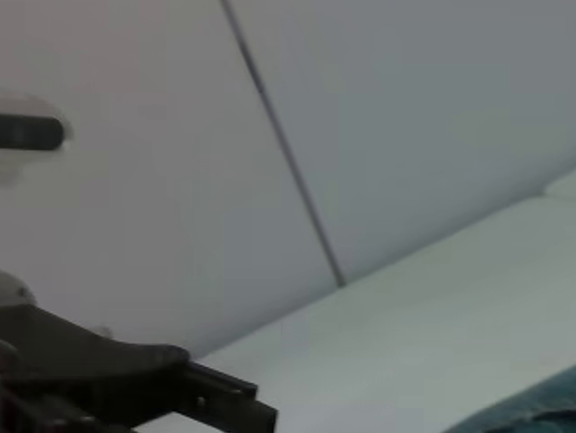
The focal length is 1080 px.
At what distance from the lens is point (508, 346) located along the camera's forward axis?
0.66m

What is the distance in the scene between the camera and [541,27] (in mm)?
936

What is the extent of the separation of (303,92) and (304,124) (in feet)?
0.09

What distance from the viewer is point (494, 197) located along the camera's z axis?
3.143 ft

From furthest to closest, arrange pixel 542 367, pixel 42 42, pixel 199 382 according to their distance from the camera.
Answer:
1. pixel 42 42
2. pixel 542 367
3. pixel 199 382

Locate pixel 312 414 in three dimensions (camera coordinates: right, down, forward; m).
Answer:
(0.015, 0.126, 0.684)

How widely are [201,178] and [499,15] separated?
0.29 meters

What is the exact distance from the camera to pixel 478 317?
72.7 centimetres

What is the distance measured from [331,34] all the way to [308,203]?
0.14 metres

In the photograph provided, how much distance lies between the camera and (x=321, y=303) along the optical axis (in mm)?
910

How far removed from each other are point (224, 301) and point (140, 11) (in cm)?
23.6

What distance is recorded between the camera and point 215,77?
860mm

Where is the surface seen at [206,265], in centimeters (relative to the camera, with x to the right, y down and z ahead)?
(-6.6, 4.0, 88.9)

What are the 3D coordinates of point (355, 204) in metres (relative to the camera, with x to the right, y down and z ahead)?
(0.057, -0.010, 0.920)

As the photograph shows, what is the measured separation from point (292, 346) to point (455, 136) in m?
0.24

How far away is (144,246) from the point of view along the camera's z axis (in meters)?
0.87

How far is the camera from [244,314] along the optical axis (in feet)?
2.98

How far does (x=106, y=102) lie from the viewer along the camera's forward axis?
839 mm

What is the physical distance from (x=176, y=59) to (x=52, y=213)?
149mm

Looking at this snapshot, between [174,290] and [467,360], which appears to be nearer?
[467,360]

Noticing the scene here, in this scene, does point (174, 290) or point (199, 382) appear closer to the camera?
point (199, 382)

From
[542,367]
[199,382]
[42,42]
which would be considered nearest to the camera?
[199,382]
